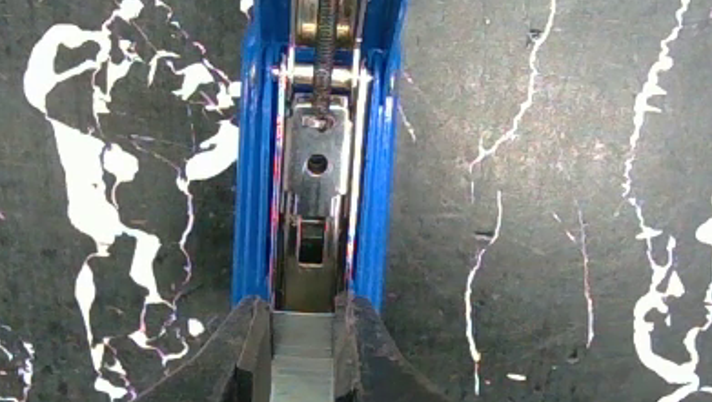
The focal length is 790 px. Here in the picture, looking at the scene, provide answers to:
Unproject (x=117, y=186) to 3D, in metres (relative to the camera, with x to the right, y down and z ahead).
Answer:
(-0.053, -0.003, 0.175)

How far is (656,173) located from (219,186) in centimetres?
9.8

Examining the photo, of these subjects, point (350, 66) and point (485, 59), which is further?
point (485, 59)

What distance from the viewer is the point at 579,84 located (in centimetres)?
17.0

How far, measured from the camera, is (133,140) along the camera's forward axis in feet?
0.561

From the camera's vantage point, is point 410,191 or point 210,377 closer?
point 210,377

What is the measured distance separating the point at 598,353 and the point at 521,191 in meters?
0.049

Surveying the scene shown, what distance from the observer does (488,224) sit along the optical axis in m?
0.181

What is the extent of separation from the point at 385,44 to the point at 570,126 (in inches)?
2.18

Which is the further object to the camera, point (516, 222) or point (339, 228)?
point (516, 222)

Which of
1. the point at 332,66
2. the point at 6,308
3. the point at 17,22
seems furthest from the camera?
the point at 6,308

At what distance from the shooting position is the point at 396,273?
0.185m

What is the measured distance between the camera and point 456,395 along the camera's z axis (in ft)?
0.649

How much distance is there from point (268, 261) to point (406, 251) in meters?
0.042

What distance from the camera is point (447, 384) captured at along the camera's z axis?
0.645 ft

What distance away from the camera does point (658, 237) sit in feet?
0.602

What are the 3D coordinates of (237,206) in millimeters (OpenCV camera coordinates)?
(-26, 1, 174)

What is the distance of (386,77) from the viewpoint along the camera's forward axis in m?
0.144

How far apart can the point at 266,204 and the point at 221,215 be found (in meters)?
0.030

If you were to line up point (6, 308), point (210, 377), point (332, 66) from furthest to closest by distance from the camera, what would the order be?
point (6, 308) > point (332, 66) > point (210, 377)

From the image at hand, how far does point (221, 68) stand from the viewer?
0.166 m

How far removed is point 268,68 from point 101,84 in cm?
4.6

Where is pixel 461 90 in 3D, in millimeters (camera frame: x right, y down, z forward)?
(22, -24, 169)
